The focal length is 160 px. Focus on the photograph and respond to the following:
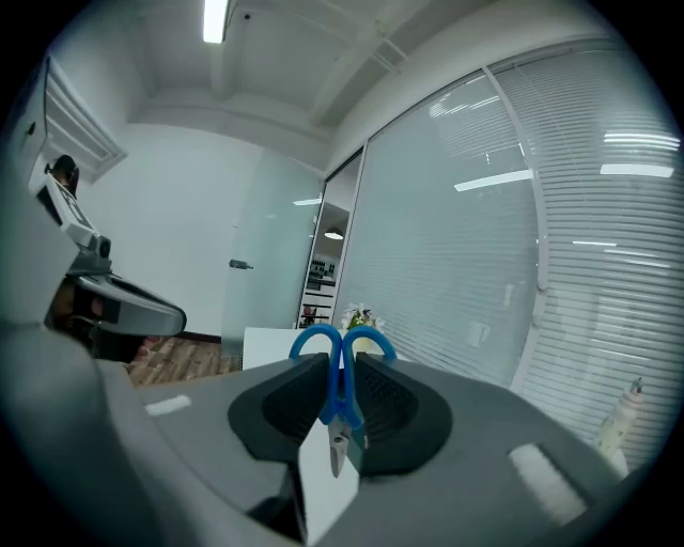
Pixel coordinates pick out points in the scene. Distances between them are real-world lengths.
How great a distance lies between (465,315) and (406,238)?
1.515 ft

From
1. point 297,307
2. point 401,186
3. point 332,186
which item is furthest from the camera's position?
point 332,186

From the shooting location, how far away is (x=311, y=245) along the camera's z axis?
7.015ft

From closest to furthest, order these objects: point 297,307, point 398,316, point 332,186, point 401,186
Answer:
point 398,316 < point 401,186 < point 297,307 < point 332,186

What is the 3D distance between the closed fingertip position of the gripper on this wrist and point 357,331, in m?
0.023

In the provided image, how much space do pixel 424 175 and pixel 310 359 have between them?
3.212 ft

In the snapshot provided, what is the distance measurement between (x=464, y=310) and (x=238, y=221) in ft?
6.536

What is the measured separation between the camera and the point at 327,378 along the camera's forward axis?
9.6cm

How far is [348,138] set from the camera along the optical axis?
167.5 cm

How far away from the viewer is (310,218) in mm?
2089

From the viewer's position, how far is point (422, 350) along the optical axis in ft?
1.991

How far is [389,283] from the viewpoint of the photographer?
2.767 feet

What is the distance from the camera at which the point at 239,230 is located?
1.541 metres

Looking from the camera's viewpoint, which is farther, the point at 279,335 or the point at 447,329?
the point at 279,335

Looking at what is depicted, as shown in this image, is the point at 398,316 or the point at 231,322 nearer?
the point at 398,316

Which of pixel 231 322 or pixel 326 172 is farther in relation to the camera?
pixel 326 172

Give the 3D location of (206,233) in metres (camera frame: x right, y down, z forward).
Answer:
(-1.541, -0.443, 1.480)

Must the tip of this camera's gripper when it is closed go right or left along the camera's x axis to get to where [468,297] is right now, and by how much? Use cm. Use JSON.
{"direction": "right", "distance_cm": 46.2}

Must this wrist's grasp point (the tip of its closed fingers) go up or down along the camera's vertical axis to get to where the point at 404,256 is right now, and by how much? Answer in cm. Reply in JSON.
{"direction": "up", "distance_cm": 13.3}

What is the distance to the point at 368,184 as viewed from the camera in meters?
1.190

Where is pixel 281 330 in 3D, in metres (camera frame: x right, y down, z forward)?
(-0.286, 0.270, 0.700)

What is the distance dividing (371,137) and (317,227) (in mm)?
1287

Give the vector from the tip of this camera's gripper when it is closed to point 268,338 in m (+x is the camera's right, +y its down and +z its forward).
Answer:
(-0.293, 0.212, 0.485)

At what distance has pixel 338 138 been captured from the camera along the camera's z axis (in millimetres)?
2038

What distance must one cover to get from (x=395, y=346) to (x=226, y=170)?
244.4cm

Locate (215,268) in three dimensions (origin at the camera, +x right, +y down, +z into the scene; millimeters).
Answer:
(-1448, -45, 1551)

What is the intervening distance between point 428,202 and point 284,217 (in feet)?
5.385
